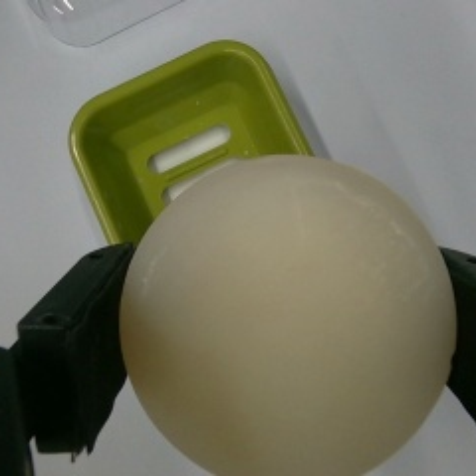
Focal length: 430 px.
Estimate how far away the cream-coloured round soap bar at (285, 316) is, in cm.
8.0
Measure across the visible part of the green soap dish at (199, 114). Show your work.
True size ~ 9.0 cm
Edges: (86, 184), (278, 88)
Apparent size = sqrt((278 - 86)**2 + (184 - 88)**2) = 215 px
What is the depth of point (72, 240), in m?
0.219
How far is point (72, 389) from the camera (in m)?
0.066
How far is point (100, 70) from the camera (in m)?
0.227
